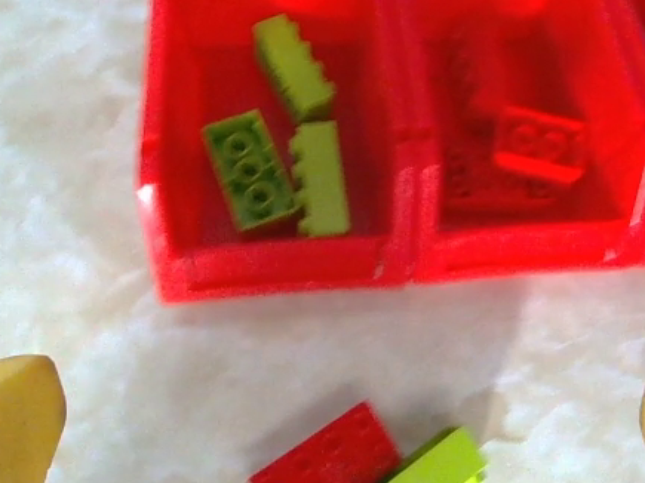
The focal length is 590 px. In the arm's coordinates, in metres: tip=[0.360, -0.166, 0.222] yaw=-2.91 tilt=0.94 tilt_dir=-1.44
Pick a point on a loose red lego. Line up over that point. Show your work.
Loose red lego: pixel (325, 465)
Where the gripper would land: (294, 444)
Gap right in the image ~ 0.014 m
Gap up in the image ~ -0.010 m
Image right, in the arm's axes = (cos(yaw), sin(yaw)) = (cos(-2.91), sin(-2.91)) = (-0.973, -0.230)
Image up, in the arm's axes = (-sin(yaw), cos(yaw)) = (0.230, -0.973)
Move = gap right * image right + gap up * image up = 0.014 * (-0.973, -0.230) + (-0.010) * (0.230, -0.973) = (-0.016, 0.007) m
New position = tip + move = (0.360, -0.166) + (-0.016, 0.007) = (0.344, -0.159) m
Distance to move = sqrt((-0.016)**2 + 0.007**2) = 0.017 m
Lined up already (within 0.02 m)? 0.017 < 0.02, so yes
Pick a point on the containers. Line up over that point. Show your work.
Containers: pixel (395, 260)
Where the gripper would land: (294, 444)
Gap right in the image ~ 0.043 m
Gap up in the image ~ 0.079 m
Image right, in the arm's axes = (cos(yaw), sin(yaw)) = (cos(-2.91), sin(-2.91)) = (-0.973, -0.230)
Image up, in the arm's axes = (-sin(yaw), cos(yaw)) = (0.230, -0.973)
Move = gap right * image right + gap up * image up = 0.043 * (-0.973, -0.230) + 0.079 * (0.230, -0.973) = (-0.024, -0.087) m
New position = tip + move = (0.360, -0.166) + (-0.024, -0.087) = (0.336, -0.253) m
Distance to move = sqrt((-0.024)**2 + (-0.087)**2) = 0.090 m
Lined up already (within 0.02 m)? 0.090 >= 0.02, so no
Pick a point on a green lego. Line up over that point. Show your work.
Green lego: pixel (420, 480)
Where the gripper would land: (294, 444)
Gap right in the image ~ 0.054 m
Gap up in the image ~ -0.015 m
Image right, in the arm's axes = (cos(yaw), sin(yaw)) = (cos(-2.91), sin(-2.91)) = (-0.973, -0.230)
Image up, in the arm's axes = (-sin(yaw), cos(yaw)) = (0.230, -0.973)
Move = gap right * image right + gap up * image up = 0.054 * (-0.973, -0.230) + (-0.015) * (0.230, -0.973) = (-0.056, 0.002) m
New position = tip + move = (0.360, -0.166) + (-0.056, 0.002) = (0.304, -0.164) m
Distance to move = sqrt((-0.056)**2 + 0.002**2) = 0.056 m
Lined up already (within 0.02 m)? 0.056 >= 0.02, so no
